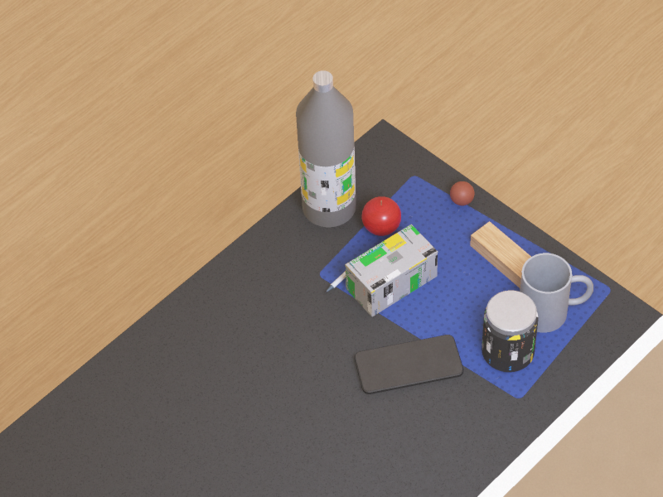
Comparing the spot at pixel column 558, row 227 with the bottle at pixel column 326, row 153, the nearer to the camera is the bottle at pixel column 326, row 153.
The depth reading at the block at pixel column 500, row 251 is 2.87 m.
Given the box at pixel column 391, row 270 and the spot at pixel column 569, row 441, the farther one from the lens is the box at pixel column 391, row 270.
